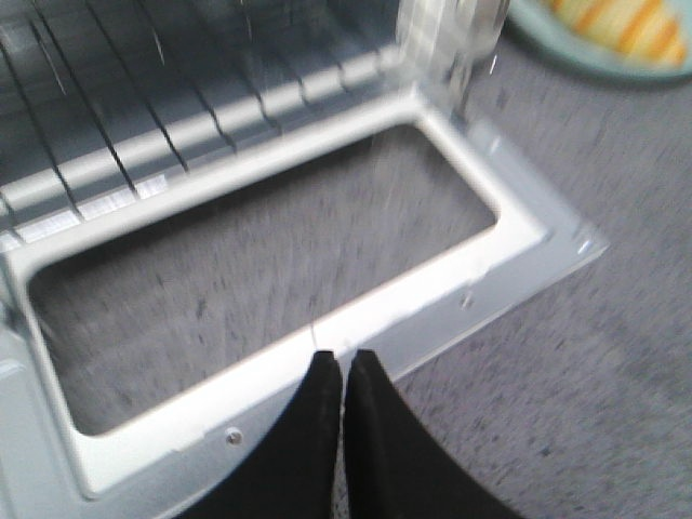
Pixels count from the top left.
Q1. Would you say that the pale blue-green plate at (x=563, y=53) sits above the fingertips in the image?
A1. Yes.

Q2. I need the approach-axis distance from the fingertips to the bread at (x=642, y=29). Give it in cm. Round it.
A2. About 33 cm.

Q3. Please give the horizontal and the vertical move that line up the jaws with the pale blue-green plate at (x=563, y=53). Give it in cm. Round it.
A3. 17 cm right / 6 cm up.

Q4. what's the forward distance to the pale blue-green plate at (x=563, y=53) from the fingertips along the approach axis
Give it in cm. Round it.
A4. About 34 cm.

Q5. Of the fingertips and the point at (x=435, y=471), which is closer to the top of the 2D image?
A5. The fingertips.

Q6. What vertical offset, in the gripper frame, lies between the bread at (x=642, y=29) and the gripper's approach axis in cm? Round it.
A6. 8 cm up.

